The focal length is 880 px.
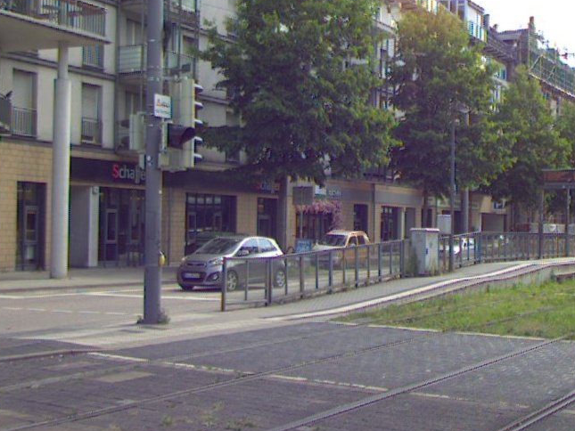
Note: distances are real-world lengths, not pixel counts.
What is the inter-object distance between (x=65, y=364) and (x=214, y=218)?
99.3ft

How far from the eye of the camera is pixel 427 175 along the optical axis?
159ft

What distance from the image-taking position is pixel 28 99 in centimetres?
3108

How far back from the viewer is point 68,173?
32.2 metres

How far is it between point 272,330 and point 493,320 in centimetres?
380

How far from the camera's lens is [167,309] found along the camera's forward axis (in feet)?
54.5

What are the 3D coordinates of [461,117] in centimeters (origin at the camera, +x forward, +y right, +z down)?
(5570, 1122, -602)

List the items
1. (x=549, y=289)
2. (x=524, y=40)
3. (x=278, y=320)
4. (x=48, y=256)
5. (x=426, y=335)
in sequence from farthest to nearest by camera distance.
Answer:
(x=524, y=40), (x=48, y=256), (x=549, y=289), (x=278, y=320), (x=426, y=335)

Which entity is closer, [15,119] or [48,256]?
[48,256]

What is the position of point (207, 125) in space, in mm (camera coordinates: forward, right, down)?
(35281, -3166, -3487)

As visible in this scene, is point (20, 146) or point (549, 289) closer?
point (549, 289)

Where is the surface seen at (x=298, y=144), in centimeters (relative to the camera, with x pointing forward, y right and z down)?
(3248, 45, -252)

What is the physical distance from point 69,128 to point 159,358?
23.5m

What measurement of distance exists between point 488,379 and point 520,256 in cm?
2087

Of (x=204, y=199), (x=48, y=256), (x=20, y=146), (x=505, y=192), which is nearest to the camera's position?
(x=48, y=256)

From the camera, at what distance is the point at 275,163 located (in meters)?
33.2

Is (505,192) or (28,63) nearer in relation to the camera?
(28,63)

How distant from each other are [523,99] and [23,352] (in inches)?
2240

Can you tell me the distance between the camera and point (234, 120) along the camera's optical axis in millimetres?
40962

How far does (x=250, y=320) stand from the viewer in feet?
46.9

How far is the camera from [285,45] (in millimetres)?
32919

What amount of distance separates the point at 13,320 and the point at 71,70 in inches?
755

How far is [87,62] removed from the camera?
109ft
